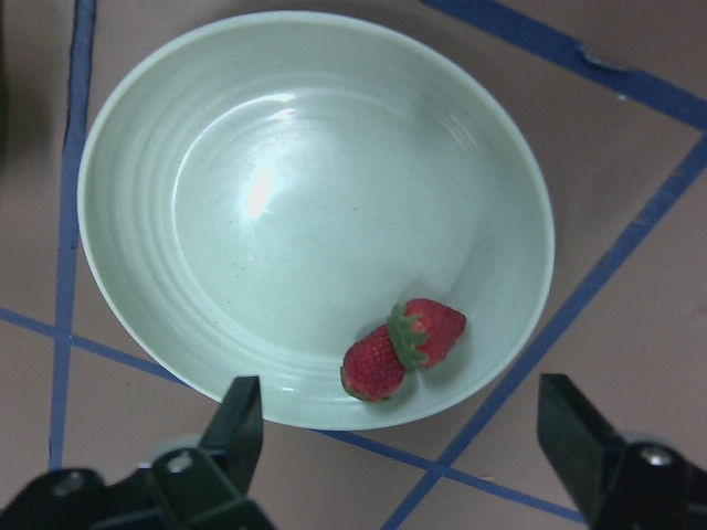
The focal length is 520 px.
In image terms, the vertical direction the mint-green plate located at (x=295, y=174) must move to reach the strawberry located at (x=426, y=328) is down.
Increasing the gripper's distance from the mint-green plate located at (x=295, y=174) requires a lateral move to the right.
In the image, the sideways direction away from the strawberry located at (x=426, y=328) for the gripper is left.
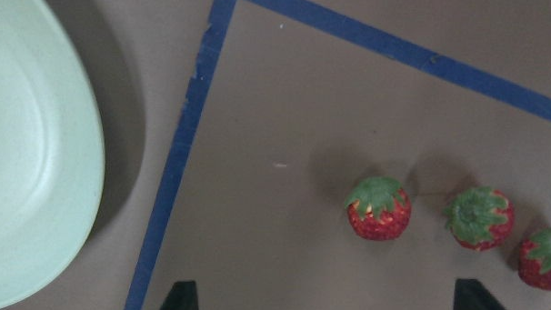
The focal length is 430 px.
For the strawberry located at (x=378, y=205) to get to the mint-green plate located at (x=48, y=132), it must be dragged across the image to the left.
